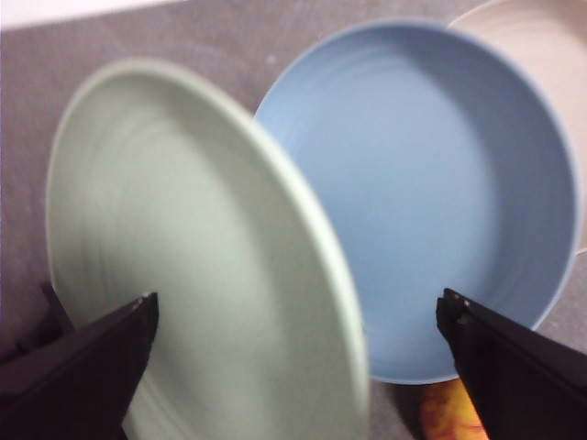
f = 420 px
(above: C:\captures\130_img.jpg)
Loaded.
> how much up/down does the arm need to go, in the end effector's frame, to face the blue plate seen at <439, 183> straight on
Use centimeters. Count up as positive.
1
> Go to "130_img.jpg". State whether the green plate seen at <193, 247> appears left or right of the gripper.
left
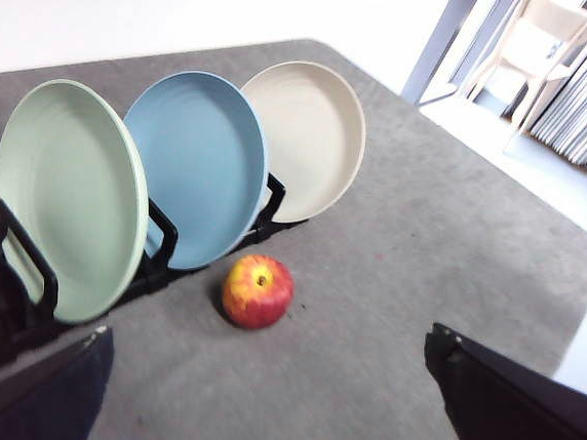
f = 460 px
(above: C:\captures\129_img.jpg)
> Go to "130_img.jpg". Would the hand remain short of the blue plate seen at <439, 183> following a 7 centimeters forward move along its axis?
yes
